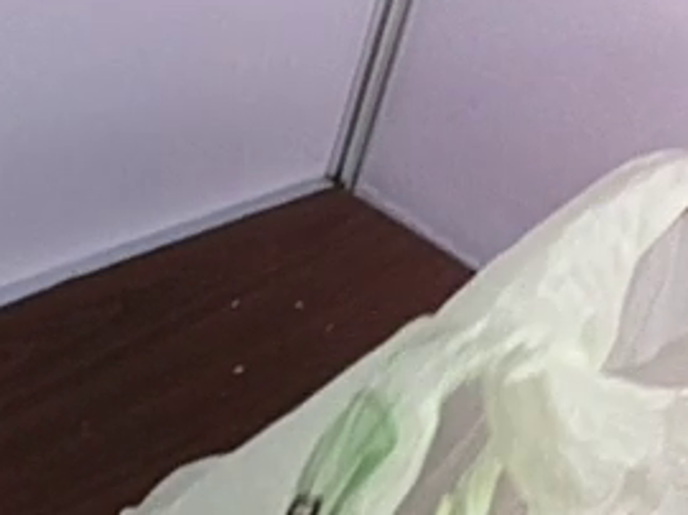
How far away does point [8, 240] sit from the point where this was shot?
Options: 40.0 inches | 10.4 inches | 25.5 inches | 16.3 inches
25.5 inches
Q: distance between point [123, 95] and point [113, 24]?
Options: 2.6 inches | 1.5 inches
2.6 inches
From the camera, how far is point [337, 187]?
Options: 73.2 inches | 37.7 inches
37.7 inches
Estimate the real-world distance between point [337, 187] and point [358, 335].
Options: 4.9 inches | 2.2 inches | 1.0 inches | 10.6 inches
10.6 inches
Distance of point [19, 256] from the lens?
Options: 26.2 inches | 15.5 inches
26.2 inches
